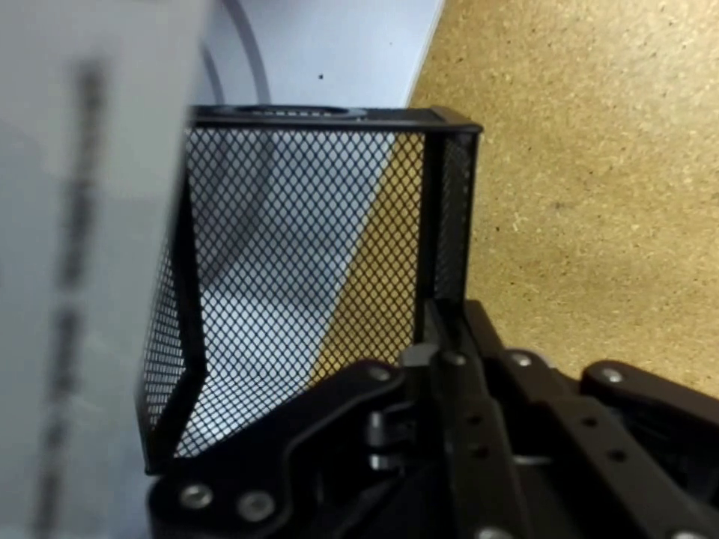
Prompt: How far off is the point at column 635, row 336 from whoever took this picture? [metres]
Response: About 0.30 m from the camera.

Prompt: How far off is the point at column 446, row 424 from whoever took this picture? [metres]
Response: About 0.10 m from the camera.

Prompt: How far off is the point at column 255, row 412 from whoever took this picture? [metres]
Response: About 0.24 m from the camera.

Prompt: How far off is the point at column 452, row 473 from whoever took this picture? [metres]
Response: About 0.08 m from the camera.

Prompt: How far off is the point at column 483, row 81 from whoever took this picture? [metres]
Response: About 0.27 m from the camera.

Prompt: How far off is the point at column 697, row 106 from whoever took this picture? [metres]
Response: About 0.26 m from the camera.

